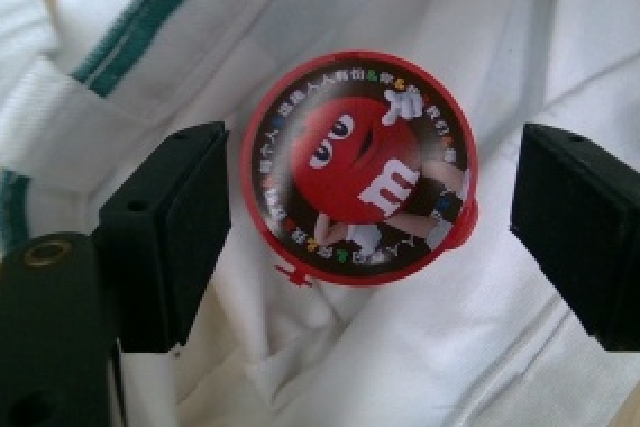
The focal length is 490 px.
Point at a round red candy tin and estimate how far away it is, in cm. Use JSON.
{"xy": [360, 153], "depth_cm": 13.1}
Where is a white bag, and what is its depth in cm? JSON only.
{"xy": [605, 12], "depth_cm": 19.6}
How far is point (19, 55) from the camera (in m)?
0.13
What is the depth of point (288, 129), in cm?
13.3
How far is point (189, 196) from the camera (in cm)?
8.3
